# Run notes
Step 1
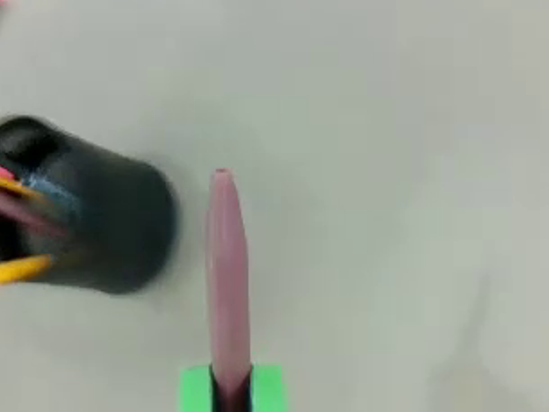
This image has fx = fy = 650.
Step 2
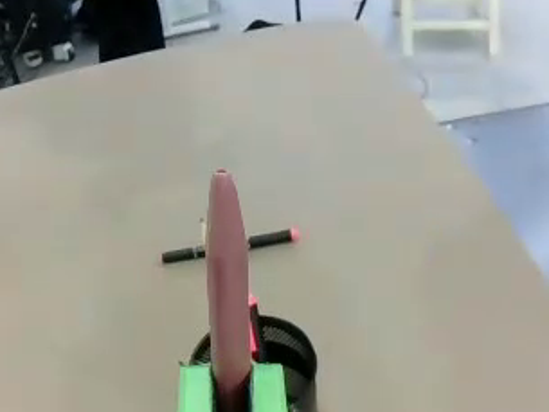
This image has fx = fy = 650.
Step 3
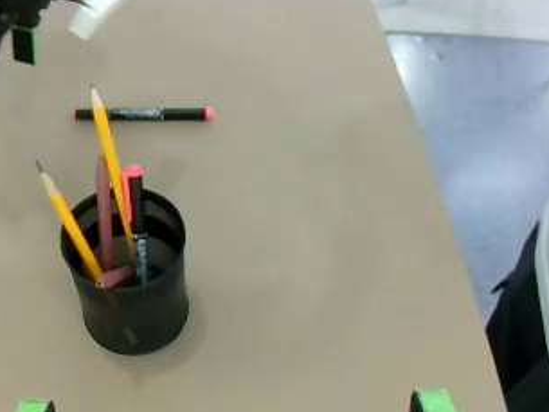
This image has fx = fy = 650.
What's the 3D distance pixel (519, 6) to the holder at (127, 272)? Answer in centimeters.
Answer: From pixel (519, 6) to the holder at (127, 272) it is 258 cm.
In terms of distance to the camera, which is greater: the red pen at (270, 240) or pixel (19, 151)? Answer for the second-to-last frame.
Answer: Of the red pen at (270, 240) and pixel (19, 151), the one farther from the camera is pixel (19, 151).
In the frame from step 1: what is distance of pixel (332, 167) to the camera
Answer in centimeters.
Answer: Pixel (332, 167) sits 35 cm from the camera.
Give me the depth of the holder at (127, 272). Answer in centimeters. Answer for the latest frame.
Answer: The holder at (127, 272) has a depth from the camera of 43 cm.
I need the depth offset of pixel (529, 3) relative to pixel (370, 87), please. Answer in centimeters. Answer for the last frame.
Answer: The depth of pixel (529, 3) minus the depth of pixel (370, 87) comes out to 192 cm.
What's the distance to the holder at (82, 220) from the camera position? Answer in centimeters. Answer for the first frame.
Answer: The photo places the holder at (82, 220) at a depth of 30 cm.
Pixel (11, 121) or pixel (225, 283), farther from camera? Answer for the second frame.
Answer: Depth comparison of pixel (11, 121) and pixel (225, 283): the farther is pixel (11, 121).
